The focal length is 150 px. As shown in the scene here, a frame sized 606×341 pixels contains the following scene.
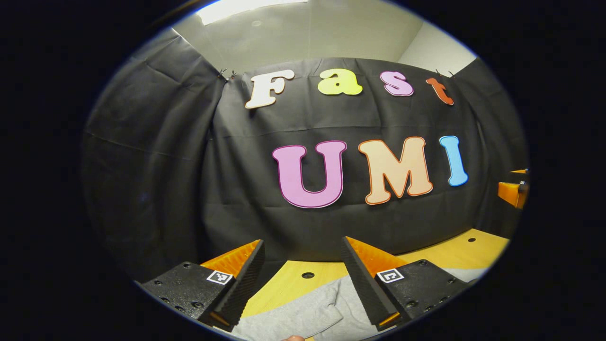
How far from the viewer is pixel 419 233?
463mm

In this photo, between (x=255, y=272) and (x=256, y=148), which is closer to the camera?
(x=255, y=272)

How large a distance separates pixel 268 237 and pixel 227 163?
0.460 meters

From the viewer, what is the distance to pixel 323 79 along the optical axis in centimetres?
68.2

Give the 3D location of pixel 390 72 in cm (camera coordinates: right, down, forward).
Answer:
(53.1, -69.0, 60.8)

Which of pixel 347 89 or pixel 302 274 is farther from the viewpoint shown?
pixel 347 89

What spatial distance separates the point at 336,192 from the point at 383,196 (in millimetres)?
195

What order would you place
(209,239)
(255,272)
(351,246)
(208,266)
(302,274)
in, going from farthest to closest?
(209,239) → (302,274) → (351,246) → (255,272) → (208,266)

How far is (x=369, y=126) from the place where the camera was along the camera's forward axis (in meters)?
0.596

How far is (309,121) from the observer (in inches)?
25.95

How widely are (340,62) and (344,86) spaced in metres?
0.265

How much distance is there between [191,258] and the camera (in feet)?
1.352

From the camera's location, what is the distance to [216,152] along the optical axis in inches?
27.40

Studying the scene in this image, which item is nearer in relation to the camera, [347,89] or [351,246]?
[351,246]

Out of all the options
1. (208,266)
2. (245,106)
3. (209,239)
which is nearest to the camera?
(208,266)

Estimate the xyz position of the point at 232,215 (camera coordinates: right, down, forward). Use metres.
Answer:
(-0.344, 0.238, 0.654)

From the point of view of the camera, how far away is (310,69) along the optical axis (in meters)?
0.698

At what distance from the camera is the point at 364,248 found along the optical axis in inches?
4.30

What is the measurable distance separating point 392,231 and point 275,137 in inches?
28.03

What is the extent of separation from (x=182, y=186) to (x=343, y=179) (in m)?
0.681

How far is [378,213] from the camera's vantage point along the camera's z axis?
55.2 cm

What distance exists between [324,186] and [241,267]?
54.3cm

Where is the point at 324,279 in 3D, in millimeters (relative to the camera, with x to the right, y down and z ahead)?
(81, 475, 452)
